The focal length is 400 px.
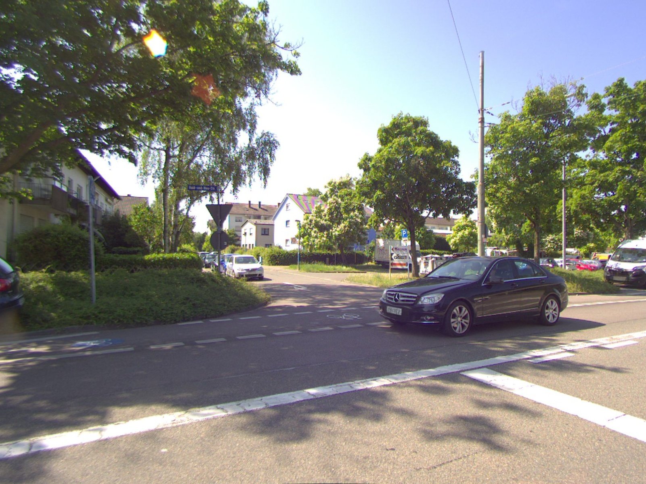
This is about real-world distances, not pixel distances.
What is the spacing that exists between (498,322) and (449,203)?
1890 centimetres

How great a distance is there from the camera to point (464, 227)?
51877mm

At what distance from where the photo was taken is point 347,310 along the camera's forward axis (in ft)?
33.0

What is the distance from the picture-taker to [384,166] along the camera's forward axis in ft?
76.4

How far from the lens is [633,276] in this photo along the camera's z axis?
1999 cm

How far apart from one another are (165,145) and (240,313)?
10366 millimetres

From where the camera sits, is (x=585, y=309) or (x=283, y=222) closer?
(x=585, y=309)

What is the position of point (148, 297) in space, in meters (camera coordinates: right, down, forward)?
(-3.99, 1.22, 9.19)

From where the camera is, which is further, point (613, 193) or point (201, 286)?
point (613, 193)

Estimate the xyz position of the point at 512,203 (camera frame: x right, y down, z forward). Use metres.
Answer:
(8.87, -1.71, 18.39)

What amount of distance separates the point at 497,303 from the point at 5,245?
16.8 meters

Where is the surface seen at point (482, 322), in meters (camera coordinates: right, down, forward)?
(2.97, 1.45, 7.32)

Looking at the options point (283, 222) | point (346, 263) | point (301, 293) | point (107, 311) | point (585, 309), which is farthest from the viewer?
point (283, 222)

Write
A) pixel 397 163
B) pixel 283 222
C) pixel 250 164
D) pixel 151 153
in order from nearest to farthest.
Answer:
pixel 151 153 < pixel 250 164 < pixel 397 163 < pixel 283 222

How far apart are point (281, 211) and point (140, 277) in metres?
52.9

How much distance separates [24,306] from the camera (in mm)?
8298

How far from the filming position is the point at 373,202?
899 inches

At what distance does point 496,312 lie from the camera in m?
7.44

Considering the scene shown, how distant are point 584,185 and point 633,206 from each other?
324cm

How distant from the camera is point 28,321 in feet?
25.3

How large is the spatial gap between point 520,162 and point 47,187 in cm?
2202

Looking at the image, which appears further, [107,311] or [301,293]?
[301,293]

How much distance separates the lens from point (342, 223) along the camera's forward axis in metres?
38.5
